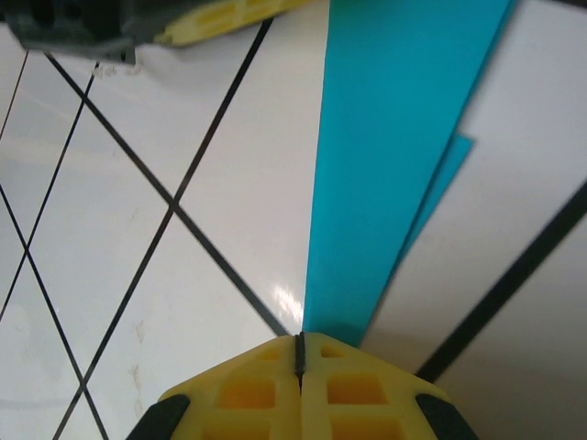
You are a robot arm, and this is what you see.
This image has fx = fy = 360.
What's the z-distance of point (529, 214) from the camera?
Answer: ~71 millimeters
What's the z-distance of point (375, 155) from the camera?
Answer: ~89 millimeters
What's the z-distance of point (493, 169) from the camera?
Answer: ~76 millimeters
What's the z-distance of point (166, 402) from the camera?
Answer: ~62 millimeters
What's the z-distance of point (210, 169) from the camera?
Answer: ~126 millimeters
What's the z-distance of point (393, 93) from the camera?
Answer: ~87 millimeters
